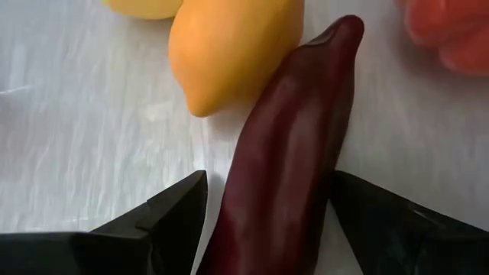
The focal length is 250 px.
Image-frame vertical shift to point the gripper at the dark eggplant: up
